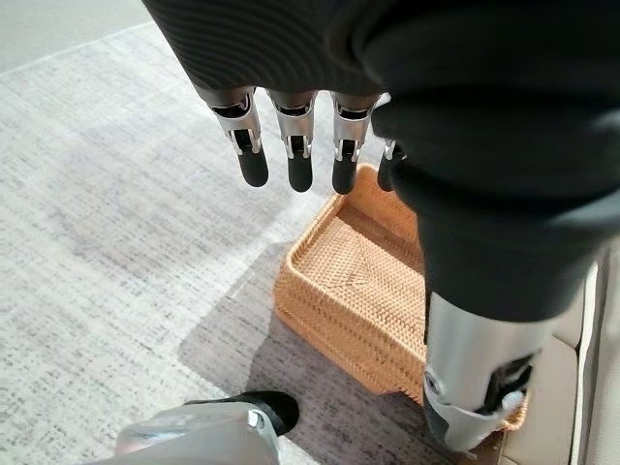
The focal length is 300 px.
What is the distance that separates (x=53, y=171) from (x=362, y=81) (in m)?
0.782

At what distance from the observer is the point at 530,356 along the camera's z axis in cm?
7.2

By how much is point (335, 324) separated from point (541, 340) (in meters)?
0.365

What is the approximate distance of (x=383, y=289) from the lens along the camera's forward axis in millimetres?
543

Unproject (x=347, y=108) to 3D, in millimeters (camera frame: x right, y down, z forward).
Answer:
(12, -58, 123)

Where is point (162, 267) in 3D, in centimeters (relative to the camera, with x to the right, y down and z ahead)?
(-29.8, 3.1, 57.2)

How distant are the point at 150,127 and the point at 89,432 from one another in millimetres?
647

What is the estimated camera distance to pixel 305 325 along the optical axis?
490 mm

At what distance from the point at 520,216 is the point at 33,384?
0.631 m

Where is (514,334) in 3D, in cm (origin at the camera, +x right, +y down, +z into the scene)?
(4.4, 1.9, 6.7)

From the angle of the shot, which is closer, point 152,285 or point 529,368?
point 529,368

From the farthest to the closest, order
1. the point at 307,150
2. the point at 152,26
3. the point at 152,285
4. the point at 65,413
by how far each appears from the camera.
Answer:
the point at 152,26, the point at 152,285, the point at 65,413, the point at 307,150

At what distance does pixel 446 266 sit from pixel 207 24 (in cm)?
7.2

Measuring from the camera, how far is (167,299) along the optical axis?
0.545 metres

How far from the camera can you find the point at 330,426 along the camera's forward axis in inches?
20.20

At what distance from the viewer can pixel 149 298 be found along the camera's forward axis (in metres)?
0.538

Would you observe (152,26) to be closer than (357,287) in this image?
No

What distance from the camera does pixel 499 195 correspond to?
5.4 centimetres

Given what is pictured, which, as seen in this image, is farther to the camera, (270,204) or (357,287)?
(270,204)

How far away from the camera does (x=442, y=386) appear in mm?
89

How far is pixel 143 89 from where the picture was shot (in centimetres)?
78.9

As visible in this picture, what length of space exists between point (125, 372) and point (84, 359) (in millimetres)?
65

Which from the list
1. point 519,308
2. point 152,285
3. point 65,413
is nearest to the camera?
point 519,308
